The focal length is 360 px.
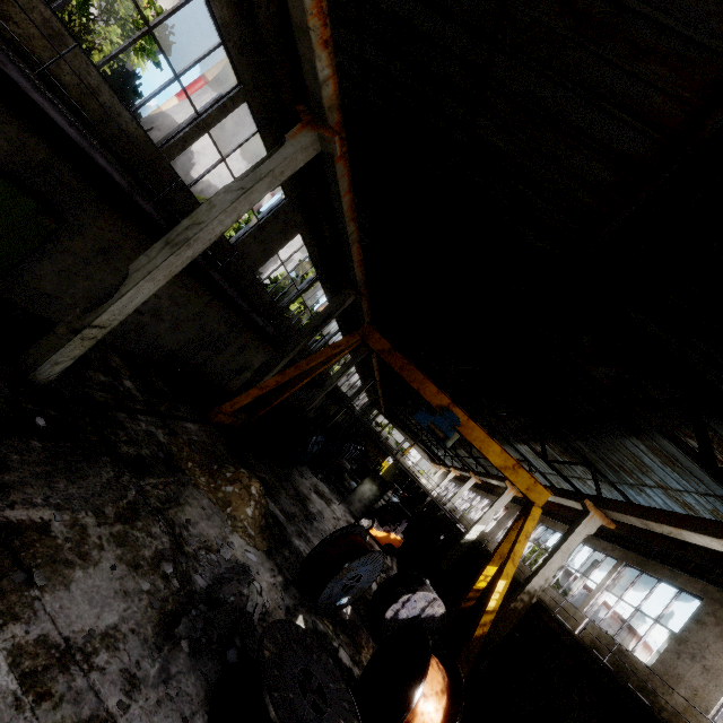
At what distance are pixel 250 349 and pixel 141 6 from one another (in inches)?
538

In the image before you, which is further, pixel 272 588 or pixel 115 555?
pixel 272 588

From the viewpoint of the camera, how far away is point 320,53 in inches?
251

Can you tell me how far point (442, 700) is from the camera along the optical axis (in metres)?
6.30

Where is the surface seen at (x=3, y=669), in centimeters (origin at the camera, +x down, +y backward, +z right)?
(288, -338, -334)

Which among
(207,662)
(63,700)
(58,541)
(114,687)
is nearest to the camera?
(63,700)

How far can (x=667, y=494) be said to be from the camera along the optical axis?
1193 centimetres

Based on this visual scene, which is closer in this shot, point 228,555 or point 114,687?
point 114,687

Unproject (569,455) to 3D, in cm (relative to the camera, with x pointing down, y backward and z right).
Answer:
(420, -1608, 927)

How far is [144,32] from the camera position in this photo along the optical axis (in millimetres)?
6887

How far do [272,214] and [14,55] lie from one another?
29.0ft

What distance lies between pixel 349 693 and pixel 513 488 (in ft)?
59.7

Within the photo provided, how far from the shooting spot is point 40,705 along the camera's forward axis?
338 centimetres

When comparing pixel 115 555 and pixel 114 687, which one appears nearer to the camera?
pixel 114 687

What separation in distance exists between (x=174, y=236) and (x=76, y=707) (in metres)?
7.02

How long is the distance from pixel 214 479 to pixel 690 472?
13.1 metres

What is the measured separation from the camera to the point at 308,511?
14.6 m

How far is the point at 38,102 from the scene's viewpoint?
4680mm

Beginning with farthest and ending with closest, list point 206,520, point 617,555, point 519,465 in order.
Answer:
point 617,555 → point 519,465 → point 206,520

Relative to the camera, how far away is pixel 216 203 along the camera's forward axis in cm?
734

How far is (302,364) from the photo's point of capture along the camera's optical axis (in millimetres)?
13836

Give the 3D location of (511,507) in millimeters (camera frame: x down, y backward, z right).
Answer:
(11262, -27828, 11523)

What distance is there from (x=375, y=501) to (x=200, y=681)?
8.07 m
